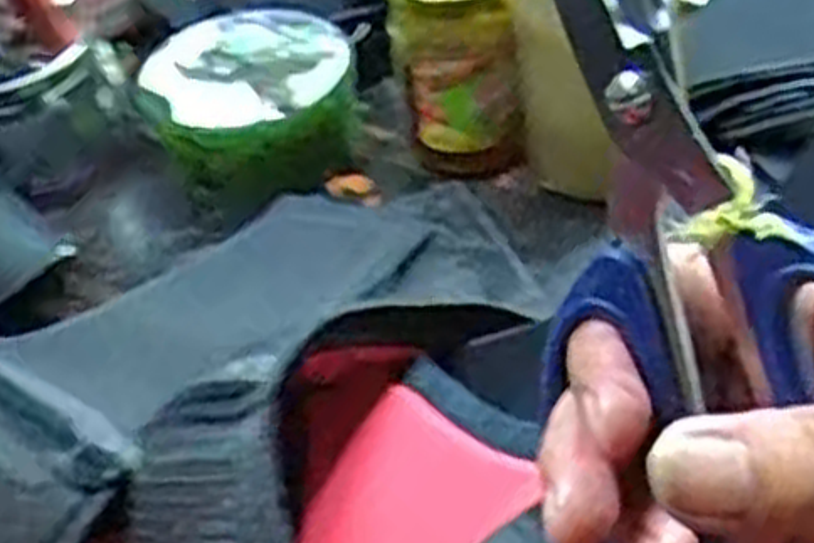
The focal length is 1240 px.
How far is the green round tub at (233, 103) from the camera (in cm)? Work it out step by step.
Edges: (139, 103), (356, 103)
Actual size: about 11.2 cm
Apparent size = 356 - 139 = 217 px
Distance = focal length * actual size / apparent size = 1240 * 11.2 / 217 = 64.0 cm
